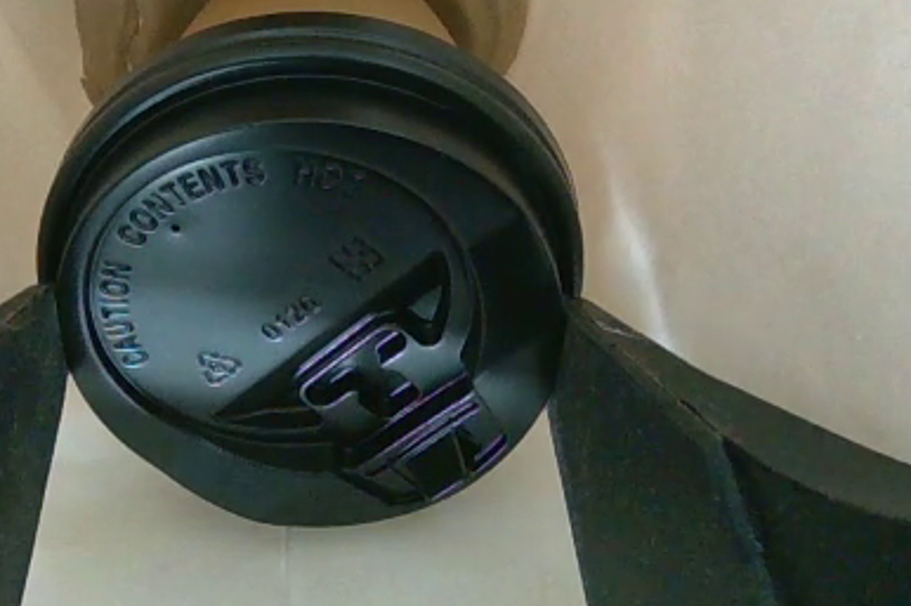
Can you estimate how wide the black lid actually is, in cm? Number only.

8.1

